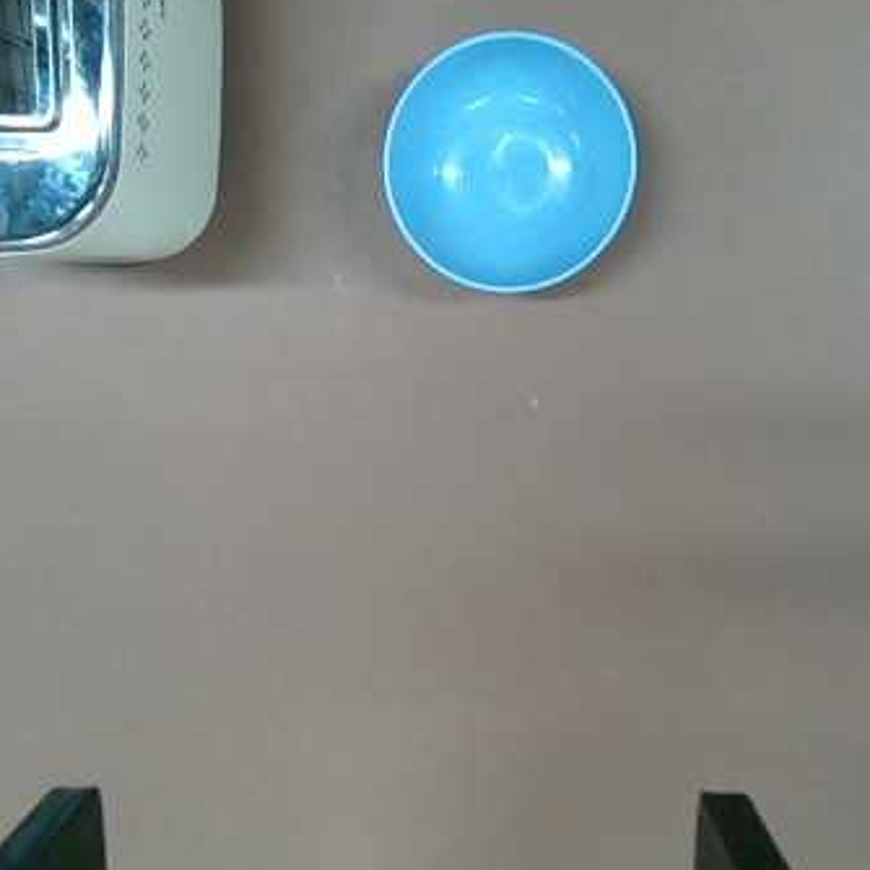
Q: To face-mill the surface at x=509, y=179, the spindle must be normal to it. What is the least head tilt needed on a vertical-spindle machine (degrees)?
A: 4
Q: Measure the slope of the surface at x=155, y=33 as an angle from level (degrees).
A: 89
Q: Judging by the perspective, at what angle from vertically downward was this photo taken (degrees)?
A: 8
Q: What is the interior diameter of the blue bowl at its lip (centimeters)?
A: 12.4
